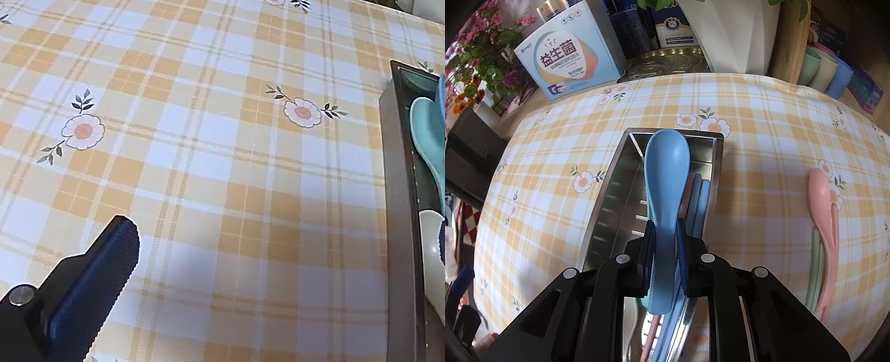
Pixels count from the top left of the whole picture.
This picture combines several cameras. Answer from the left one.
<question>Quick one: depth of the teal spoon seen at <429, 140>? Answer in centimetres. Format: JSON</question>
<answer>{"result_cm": 27.0}</answer>
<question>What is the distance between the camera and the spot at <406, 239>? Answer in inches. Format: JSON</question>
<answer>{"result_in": 8.0}</answer>
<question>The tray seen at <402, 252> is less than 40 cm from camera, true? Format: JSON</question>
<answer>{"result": true}</answer>
